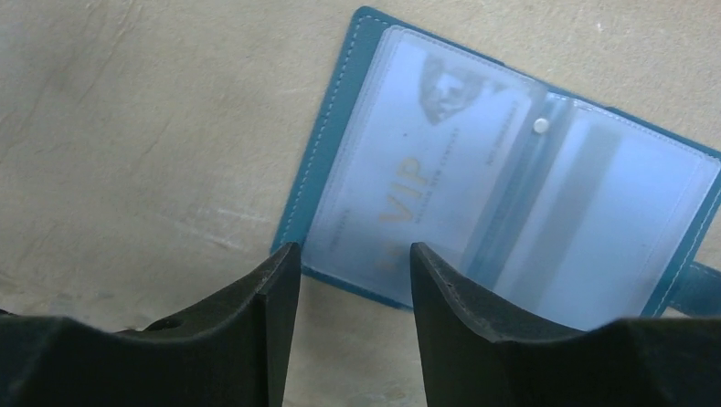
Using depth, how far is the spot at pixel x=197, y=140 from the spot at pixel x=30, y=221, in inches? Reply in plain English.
A straight line from the spot at pixel x=197, y=140 to the spot at pixel x=30, y=221 would be 3.2 inches long.

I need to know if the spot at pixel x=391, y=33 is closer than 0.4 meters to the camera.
yes

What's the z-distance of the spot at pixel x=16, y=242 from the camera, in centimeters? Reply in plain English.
Relative to the camera, the spot at pixel x=16, y=242 sits at a depth of 16.6 centimeters.

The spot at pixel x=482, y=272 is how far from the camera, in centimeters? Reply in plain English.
The depth of the spot at pixel x=482, y=272 is 16.2 centimeters.

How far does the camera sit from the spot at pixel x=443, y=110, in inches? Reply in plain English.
In camera coordinates, the spot at pixel x=443, y=110 has a depth of 6.0 inches.

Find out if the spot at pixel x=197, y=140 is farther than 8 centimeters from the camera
yes

